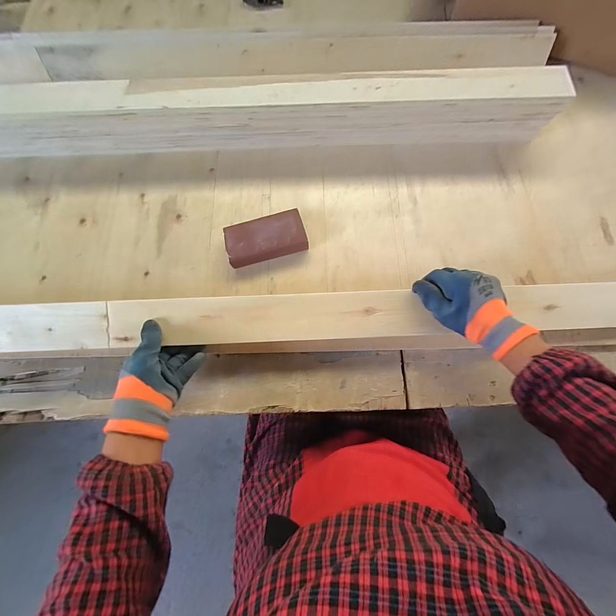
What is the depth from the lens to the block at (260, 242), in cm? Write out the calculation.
Edges: (225, 249), (304, 227)
Actual span across the view ~ 14.2 cm
Apparent span = sqrt((304 - 225)**2 + (249 - 227)**2) = 82 px
Focal length ~ 280 px
Distance from the camera = focal length * actual span / apparent span = 280 * 14.2 / 82 = 48.5 cm
